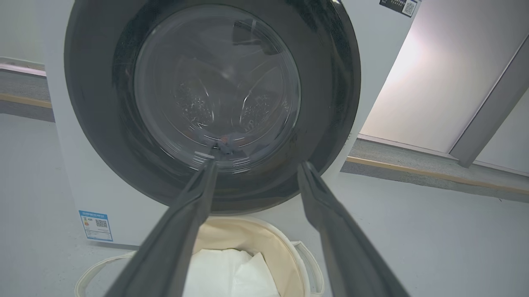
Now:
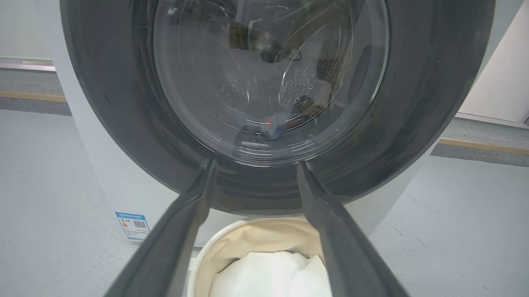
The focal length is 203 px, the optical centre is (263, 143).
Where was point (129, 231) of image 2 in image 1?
[89, 230]
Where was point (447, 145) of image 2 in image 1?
[384, 168]
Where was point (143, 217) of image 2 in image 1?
[105, 216]
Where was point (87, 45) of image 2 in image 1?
[86, 72]
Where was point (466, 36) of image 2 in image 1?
[348, 94]
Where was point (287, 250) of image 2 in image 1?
[235, 247]
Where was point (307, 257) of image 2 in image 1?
[252, 255]
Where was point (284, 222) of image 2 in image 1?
[233, 223]
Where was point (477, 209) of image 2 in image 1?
[402, 222]
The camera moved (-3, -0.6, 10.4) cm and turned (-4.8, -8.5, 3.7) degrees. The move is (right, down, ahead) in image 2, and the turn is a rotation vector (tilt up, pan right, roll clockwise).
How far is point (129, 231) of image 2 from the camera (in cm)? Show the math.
In image 1: (89, 230)
Lens distortion: too large to triangulate
Depth by eye ≈ 48.5 cm
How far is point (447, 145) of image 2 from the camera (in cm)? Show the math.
In image 1: (384, 168)
Lens distortion: too large to triangulate
Depth by eye ≈ 103.2 cm
